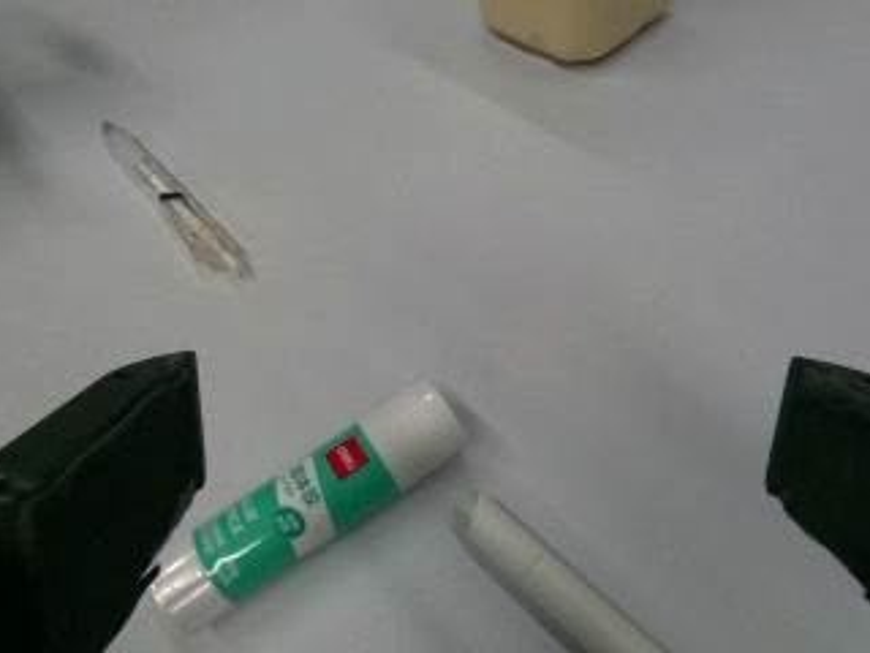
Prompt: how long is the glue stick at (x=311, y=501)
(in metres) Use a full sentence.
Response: The maximum extent of the glue stick at (x=311, y=501) is roughly 0.097 m.

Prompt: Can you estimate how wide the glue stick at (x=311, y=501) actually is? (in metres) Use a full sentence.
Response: Edge to edge, the glue stick at (x=311, y=501) spans 0.023 m.

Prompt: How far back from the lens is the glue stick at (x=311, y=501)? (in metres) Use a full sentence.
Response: Judging by eye, the glue stick at (x=311, y=501) is 0.167 m from the camera.

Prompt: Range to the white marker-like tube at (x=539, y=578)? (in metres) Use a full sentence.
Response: From the lens, the white marker-like tube at (x=539, y=578) is about 0.163 m away.

